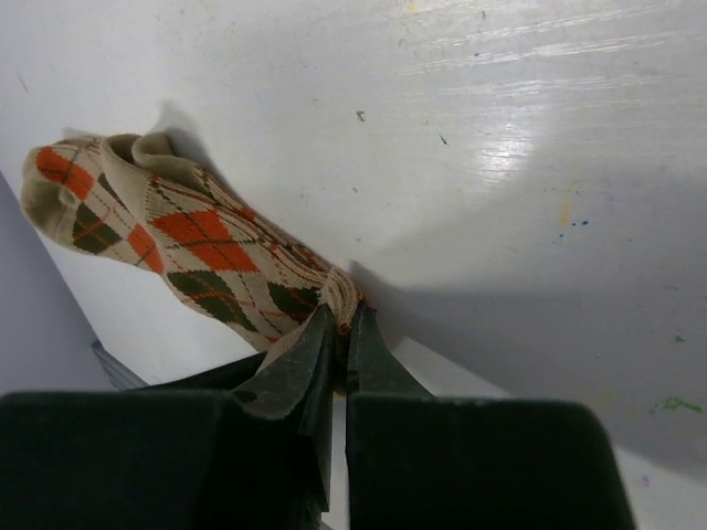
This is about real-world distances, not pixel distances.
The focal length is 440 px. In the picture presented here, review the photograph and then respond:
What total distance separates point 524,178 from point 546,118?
0.014 metres

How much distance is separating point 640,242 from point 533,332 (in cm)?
3.7

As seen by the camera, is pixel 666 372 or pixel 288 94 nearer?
pixel 666 372

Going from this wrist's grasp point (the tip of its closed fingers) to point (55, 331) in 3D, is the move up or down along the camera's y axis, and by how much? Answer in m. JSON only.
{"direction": "down", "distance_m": 0.070}

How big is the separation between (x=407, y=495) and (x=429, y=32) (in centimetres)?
9.2

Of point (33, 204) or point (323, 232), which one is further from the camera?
point (33, 204)

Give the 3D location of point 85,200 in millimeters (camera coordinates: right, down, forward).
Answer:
(-150, -34, 233)

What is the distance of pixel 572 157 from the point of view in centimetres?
8.6

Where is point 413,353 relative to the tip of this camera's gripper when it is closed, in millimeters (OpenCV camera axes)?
(23, 13, 0)

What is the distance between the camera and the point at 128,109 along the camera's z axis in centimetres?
19.8

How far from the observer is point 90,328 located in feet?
1.910

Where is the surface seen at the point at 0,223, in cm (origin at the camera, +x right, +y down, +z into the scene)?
(-41.0, -4.4, 48.6)

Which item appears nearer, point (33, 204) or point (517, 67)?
point (517, 67)

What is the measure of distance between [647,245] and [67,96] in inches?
11.05

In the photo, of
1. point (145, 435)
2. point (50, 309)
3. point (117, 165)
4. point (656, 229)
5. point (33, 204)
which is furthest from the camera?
point (50, 309)

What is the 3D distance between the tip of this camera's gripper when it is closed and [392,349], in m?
0.022

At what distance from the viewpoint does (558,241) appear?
9.7cm

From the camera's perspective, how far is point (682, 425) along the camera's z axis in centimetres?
9.9

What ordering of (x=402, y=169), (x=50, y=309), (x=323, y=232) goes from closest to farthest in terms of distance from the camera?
(x=402, y=169)
(x=323, y=232)
(x=50, y=309)

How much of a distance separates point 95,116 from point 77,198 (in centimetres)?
4.5

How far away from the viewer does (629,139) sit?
3.09 inches

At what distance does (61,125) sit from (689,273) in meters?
0.321

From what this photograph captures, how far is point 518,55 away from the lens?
84 millimetres

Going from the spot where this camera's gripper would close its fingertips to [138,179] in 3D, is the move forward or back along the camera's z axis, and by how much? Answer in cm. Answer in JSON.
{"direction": "forward", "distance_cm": 2.7}

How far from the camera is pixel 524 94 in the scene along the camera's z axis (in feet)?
0.284

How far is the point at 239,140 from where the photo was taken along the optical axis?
15.5 cm

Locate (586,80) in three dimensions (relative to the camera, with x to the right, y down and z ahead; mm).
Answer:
(41, -33, 78)
